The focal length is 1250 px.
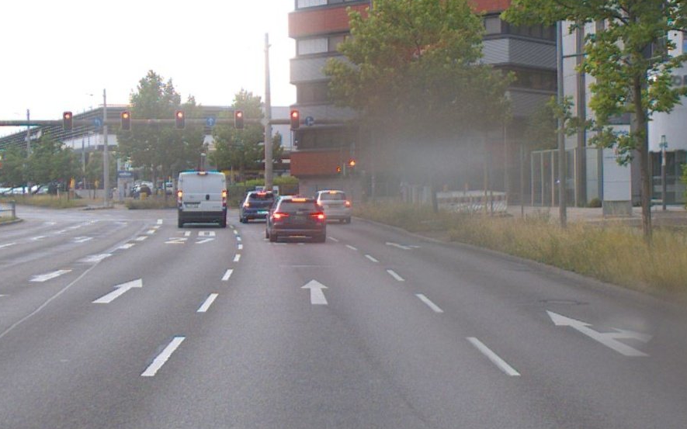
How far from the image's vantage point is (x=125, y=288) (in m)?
21.4

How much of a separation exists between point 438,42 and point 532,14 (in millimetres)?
26954

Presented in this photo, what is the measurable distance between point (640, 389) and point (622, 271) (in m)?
11.4

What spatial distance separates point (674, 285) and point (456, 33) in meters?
32.1

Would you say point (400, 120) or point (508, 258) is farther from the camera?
point (400, 120)

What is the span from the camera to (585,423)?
29.6 ft

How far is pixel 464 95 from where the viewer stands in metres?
49.8

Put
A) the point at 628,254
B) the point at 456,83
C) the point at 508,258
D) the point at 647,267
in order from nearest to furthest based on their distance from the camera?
the point at 647,267
the point at 628,254
the point at 508,258
the point at 456,83

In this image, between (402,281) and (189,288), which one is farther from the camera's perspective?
(402,281)

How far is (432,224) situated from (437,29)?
795 cm

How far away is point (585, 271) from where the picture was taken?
23617 millimetres

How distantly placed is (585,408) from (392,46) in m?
41.7

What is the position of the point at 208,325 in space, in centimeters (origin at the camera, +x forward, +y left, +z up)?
(1531, 164, -129)

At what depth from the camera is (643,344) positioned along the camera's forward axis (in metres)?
13.8

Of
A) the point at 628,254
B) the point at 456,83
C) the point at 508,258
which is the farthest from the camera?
the point at 456,83

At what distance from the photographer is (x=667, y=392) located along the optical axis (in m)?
10.3

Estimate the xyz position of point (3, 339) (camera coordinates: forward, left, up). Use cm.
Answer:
(1373, 371, -130)

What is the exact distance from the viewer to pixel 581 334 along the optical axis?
1451 cm

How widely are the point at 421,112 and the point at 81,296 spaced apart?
3312cm

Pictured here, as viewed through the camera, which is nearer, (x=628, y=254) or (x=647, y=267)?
(x=647, y=267)

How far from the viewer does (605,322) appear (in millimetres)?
16184

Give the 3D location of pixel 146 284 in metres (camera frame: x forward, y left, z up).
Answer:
(22.17, 3.48, -1.17)

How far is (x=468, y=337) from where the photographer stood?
14408 millimetres
